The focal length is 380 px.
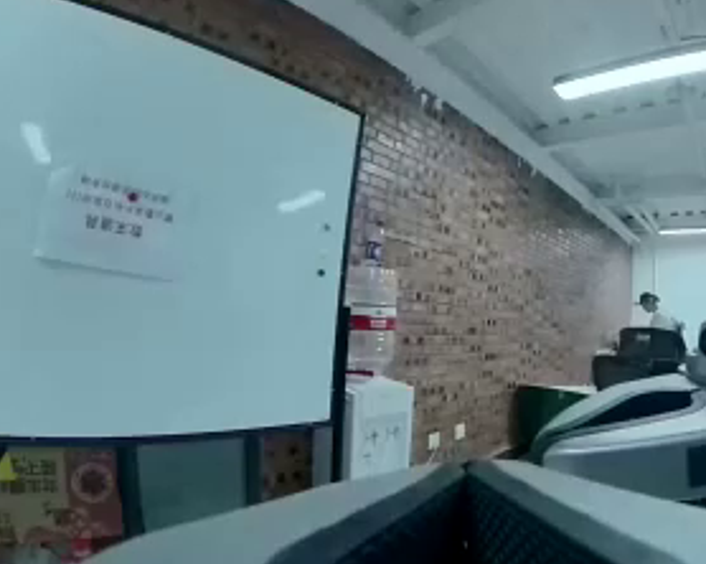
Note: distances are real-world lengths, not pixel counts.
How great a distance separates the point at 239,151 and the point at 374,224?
1043 millimetres

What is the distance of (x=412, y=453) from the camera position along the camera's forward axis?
196.3 cm

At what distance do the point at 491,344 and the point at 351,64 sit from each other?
1.89 m

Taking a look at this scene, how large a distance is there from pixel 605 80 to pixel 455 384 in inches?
77.19

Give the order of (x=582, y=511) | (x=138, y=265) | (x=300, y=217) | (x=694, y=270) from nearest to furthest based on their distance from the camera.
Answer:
(x=582, y=511) < (x=138, y=265) < (x=300, y=217) < (x=694, y=270)

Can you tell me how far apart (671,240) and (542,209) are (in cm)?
209.8

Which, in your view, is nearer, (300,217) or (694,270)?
(300,217)

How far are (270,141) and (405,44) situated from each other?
1520mm

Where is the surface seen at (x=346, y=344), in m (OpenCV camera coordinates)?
(-0.020, 0.163, 1.022)

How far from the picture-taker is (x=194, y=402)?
0.81 m

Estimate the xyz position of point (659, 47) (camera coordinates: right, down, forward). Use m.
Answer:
(1.730, -1.480, 1.605)

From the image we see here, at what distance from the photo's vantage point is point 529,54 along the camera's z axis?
6.883 ft

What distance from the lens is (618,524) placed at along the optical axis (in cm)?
5.7

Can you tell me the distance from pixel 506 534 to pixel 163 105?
94.1 cm

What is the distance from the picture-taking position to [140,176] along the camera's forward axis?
76.7 centimetres

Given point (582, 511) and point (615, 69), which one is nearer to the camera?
point (582, 511)

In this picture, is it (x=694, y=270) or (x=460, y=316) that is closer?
(x=460, y=316)

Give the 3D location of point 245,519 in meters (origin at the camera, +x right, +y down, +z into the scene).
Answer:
(-0.027, 0.053, 0.081)

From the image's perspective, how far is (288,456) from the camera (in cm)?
154.0

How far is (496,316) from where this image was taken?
2.48 m

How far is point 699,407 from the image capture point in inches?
5.01

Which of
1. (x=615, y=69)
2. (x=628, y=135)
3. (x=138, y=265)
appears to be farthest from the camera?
(x=628, y=135)

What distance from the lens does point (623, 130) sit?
7.853 ft
